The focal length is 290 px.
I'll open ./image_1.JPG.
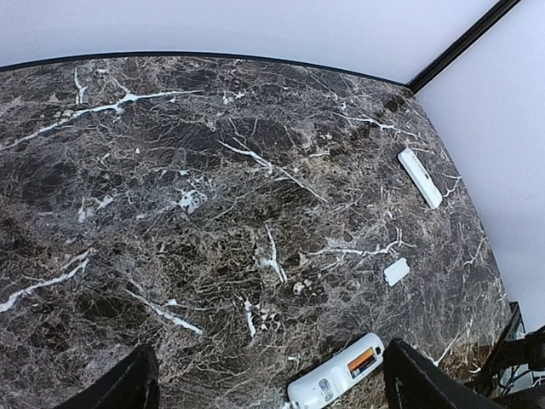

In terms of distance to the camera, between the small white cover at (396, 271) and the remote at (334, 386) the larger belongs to the small white cover.
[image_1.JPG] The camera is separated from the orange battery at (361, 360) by 0.300 m.
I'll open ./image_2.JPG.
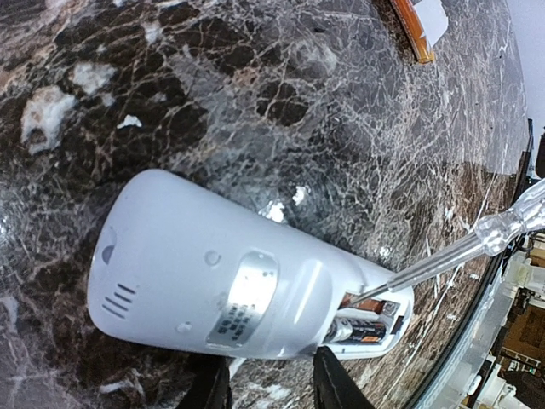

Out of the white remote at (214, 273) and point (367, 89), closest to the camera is the white remote at (214, 273).
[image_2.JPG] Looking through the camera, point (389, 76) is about 0.118 m away.
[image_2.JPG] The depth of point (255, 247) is 0.070 m.
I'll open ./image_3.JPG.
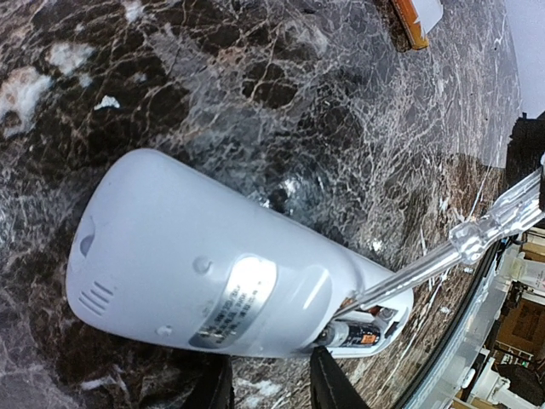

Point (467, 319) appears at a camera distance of 0.307 m.
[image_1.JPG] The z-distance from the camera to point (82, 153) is 0.278 m.
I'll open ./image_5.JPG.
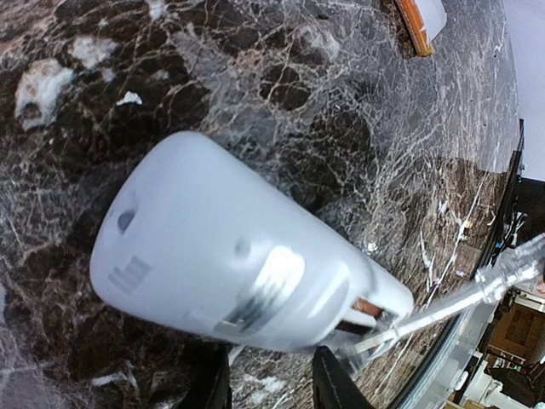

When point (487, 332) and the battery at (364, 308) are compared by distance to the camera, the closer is the battery at (364, 308).
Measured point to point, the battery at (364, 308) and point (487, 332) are 0.850 m apart.
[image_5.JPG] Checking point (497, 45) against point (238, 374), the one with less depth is point (238, 374).
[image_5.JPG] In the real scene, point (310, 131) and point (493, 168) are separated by 0.316 m, point to point.
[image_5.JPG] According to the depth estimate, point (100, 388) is 0.069 m from the camera.
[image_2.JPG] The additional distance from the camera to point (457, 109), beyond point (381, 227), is 0.036 m.
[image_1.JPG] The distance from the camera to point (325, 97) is 0.508 m.
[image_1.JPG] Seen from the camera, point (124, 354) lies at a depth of 0.223 m.
